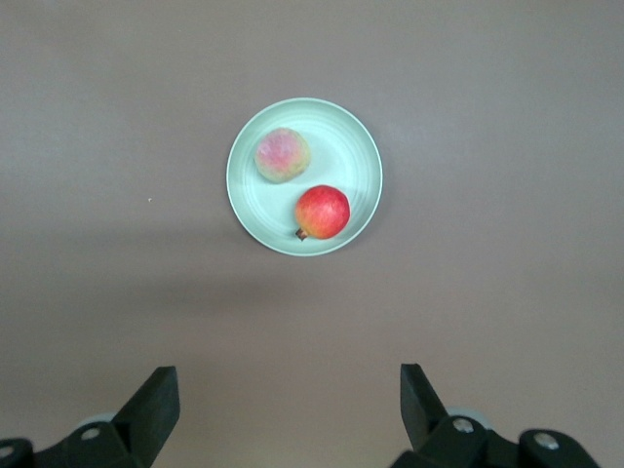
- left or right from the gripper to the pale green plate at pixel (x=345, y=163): Right
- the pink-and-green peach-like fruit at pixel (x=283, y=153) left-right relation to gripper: Left
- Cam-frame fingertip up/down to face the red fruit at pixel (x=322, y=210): Up
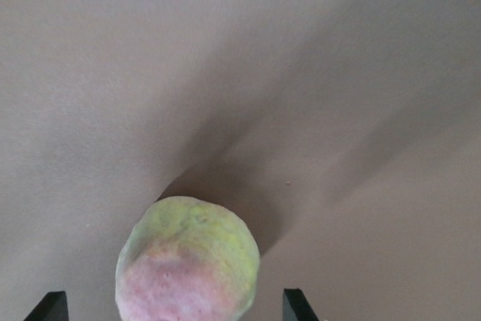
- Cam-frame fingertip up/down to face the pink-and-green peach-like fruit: Up
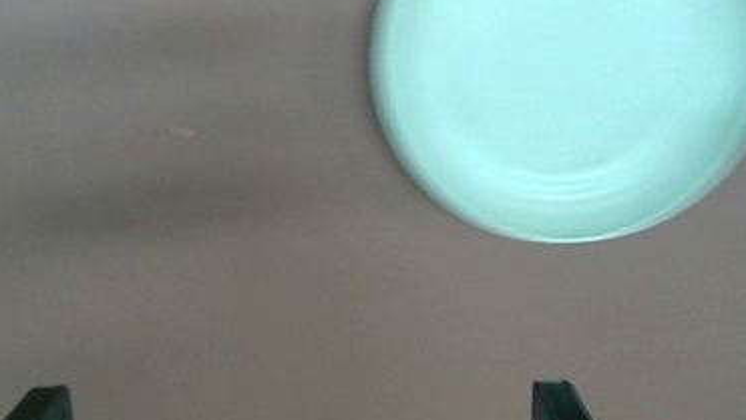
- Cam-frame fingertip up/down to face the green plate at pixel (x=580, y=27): Up
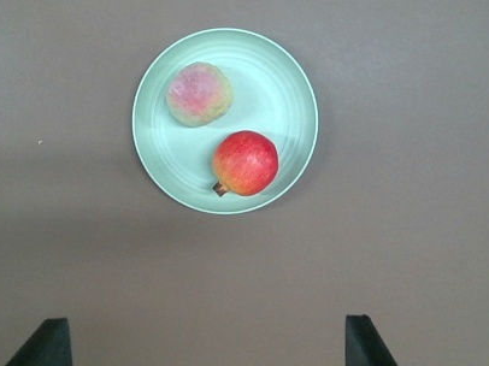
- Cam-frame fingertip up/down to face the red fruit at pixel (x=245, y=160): Up
